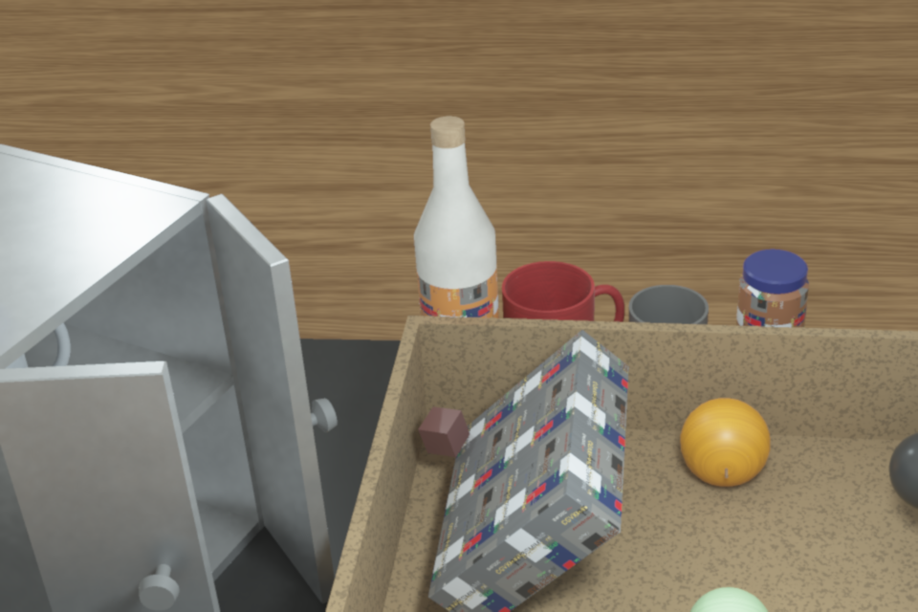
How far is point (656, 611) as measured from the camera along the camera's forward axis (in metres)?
1.149

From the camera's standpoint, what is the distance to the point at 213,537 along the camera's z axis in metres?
1.238

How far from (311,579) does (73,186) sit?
0.381 metres

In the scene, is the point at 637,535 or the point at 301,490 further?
the point at 637,535

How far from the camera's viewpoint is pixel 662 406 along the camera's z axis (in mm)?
1322

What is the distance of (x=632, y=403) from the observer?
52.14 inches

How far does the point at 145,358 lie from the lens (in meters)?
1.184

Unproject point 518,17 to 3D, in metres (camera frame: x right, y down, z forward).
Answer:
(0.174, -0.839, 4.060)

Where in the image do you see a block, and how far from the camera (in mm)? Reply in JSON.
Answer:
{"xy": [444, 431], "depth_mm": 1238}

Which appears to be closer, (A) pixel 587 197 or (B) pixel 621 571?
(B) pixel 621 571

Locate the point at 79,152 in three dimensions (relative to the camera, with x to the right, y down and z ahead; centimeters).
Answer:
(-95.3, -38.6, 350.5)

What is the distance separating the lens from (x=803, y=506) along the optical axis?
124.2 cm

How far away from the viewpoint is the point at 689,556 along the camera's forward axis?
1199mm

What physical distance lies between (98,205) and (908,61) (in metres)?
3.048

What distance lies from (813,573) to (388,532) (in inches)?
14.16

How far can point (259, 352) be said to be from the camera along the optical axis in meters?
1.082

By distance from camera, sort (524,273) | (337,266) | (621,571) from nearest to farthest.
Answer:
1. (621,571)
2. (524,273)
3. (337,266)

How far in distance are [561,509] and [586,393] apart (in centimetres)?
13.1
